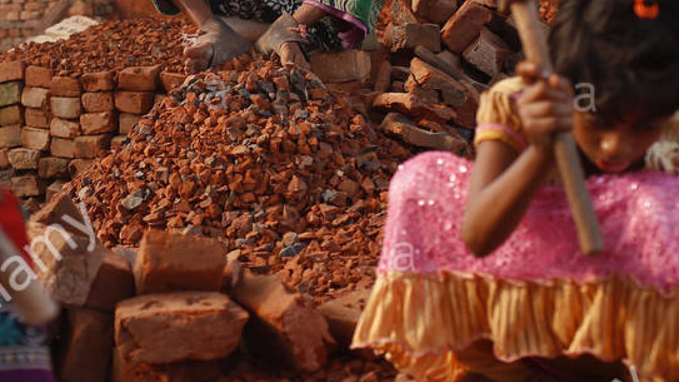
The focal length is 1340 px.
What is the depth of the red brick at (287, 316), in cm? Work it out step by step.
Edges: (241, 272), (325, 362)
Physical size ≈ 29.6 cm
Apparent size = √((325 − 241)² + (362 − 272)²) = 123 px
Depth = focal length × physical size ÷ apparent size = 1340 × 29.6 ÷ 123 = 322.5 cm
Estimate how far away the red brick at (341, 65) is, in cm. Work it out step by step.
Edges: (309, 67), (373, 66)
Physical size ≈ 25.6 cm
Apparent size = √((373 − 309)² + (67 − 66)²) = 64 px
Depth = focal length × physical size ÷ apparent size = 1340 × 25.6 ÷ 64 = 536.0 cm
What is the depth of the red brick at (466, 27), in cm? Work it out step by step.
Edges: (482, 5), (446, 49)
Physical size ≈ 24.8 cm
Apparent size = √((482 − 446)² + (49 − 5)²) = 57 px
Depth = focal length × physical size ÷ apparent size = 1340 × 24.8 ÷ 57 = 583.0 cm
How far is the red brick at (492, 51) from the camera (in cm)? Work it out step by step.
Edges: (471, 43), (508, 72)
Physical size ≈ 21.1 cm
Apparent size = √((508 − 471)² + (72 − 43)²) = 47 px
Depth = focal length × physical size ÷ apparent size = 1340 × 21.1 ÷ 47 = 601.6 cm
